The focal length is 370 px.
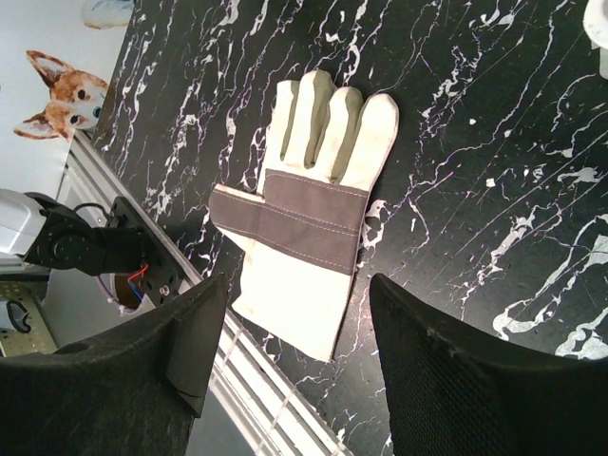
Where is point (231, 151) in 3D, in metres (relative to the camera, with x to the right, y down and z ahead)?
(-0.085, -0.094, 0.434)

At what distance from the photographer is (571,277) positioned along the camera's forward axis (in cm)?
23.9

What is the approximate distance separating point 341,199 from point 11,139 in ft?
2.021

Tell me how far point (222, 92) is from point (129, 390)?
1.422 feet

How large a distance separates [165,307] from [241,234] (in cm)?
29.2

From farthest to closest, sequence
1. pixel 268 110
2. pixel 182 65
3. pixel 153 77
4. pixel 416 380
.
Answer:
pixel 153 77, pixel 182 65, pixel 268 110, pixel 416 380

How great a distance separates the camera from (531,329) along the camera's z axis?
0.251 meters

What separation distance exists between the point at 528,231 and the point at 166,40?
0.515 m

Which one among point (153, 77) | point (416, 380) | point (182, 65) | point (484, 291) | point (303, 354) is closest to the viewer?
point (416, 380)

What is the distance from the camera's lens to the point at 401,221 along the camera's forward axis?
309 millimetres

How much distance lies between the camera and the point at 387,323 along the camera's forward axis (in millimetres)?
120

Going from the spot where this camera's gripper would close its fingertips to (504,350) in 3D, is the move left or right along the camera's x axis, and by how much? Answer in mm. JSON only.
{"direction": "right", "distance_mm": 42}

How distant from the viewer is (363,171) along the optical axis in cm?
32.0

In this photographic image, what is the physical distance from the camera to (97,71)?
653 millimetres

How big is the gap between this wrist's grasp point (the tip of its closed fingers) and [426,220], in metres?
0.180

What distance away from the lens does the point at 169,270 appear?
48.3 centimetres

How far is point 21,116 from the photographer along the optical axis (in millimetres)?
613

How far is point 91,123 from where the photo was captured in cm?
69.3

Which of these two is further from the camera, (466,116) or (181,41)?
(181,41)

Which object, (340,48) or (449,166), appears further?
(340,48)

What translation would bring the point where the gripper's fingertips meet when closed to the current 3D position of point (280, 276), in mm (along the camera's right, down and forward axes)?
(-21, 25, 220)

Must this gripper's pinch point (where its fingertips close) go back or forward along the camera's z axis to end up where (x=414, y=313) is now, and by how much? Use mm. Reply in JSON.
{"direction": "back", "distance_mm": 51}

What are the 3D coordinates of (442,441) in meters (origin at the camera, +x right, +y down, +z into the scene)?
(0.027, 0.042, 0.074)

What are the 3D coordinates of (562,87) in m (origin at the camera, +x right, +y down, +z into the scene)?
(0.172, -0.096, 0.245)

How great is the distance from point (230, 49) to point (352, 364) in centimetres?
37.7

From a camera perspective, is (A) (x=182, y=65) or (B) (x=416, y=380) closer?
(B) (x=416, y=380)

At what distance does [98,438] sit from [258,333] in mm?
349
